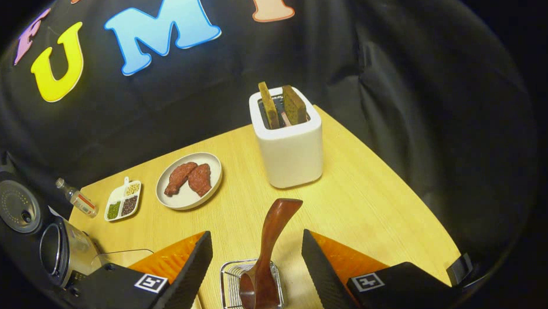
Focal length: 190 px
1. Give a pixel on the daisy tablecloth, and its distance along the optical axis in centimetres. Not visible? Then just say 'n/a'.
n/a
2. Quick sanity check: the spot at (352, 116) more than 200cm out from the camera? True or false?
False.
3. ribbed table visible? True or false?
False.
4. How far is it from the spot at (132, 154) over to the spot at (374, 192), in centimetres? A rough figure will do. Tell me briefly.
Looks like 81cm.
